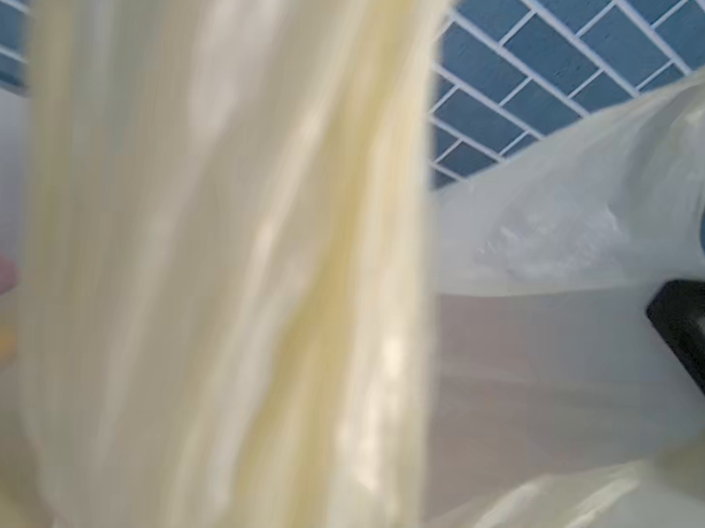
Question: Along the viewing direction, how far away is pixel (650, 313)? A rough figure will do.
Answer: Around 230 mm.

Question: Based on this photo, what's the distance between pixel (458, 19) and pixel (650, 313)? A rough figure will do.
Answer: roughly 408 mm

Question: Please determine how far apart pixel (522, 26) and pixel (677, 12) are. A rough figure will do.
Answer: The distance is about 150 mm.

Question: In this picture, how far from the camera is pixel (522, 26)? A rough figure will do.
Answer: I'd say 606 mm.

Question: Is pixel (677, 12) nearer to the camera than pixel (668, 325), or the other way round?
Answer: That's pixel (668, 325).

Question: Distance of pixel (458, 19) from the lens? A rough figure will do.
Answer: About 575 mm from the camera.

